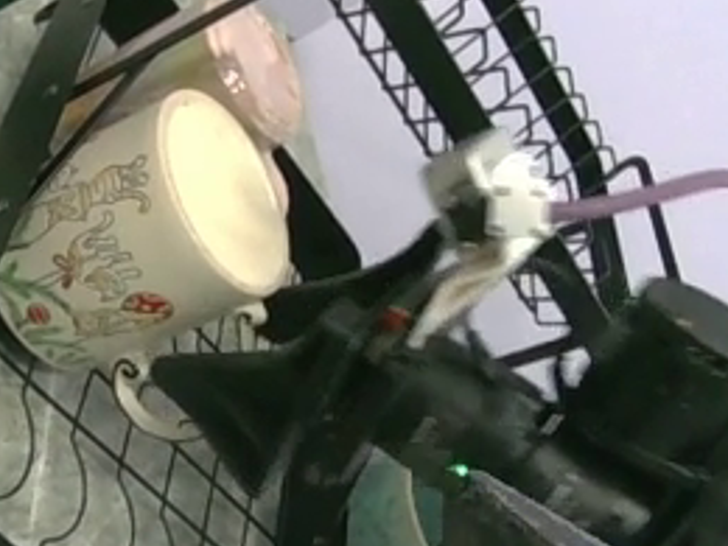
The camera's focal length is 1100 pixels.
**What depth would a depth sensor at the camera report for the spot at (497, 463)? I need it in inches.**
17.5 inches

**How far into the scene is the spot at (359, 96), counting from the camera? I need it in inches.**
40.9 inches

**How far is the spot at (603, 399) from where the picture was taken? I need it in inches.**
16.9 inches

